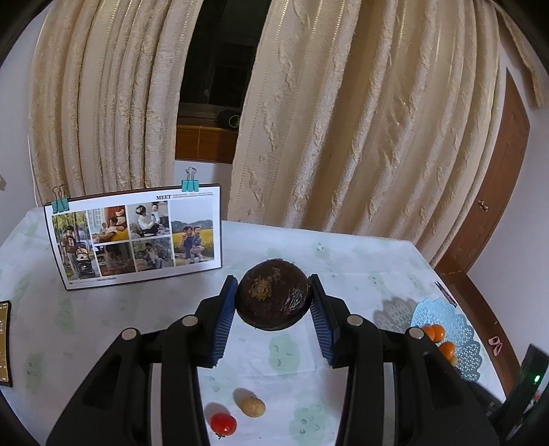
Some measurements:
What is the true 3D distance from the tan fruit near (252, 406) to the dark brown round fruit near (273, 294), in cm? approx. 17.1 centimeters
Distance of the tan fruit near (252, 406) from the lens, in cm? approx. 16.3 centimeters
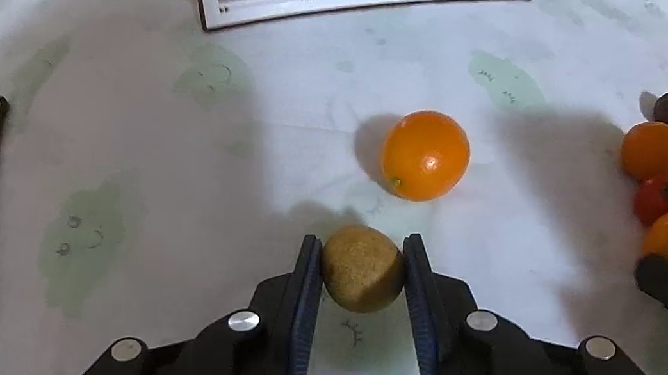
What is the true 3D distance from the round brown kiwi near (364, 271) to the orange near (424, 158), in cm? approx. 6.2 centimeters
Distance of the orange near (424, 158) from the lens, in cm? approx. 15.5 centimeters
